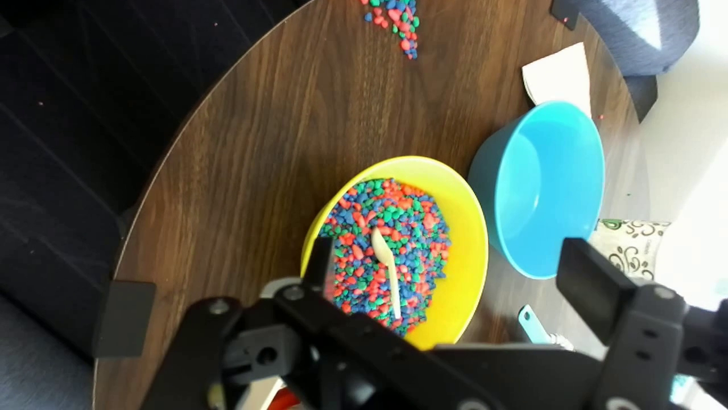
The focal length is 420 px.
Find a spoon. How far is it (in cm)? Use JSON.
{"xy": [383, 252], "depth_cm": 31.1}
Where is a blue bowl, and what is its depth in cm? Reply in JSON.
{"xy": [537, 167], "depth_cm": 47.7}
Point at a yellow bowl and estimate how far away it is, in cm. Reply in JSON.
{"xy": [423, 172], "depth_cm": 32.5}
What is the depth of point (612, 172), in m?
0.585
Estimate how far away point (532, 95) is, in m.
0.454
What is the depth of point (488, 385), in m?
0.083
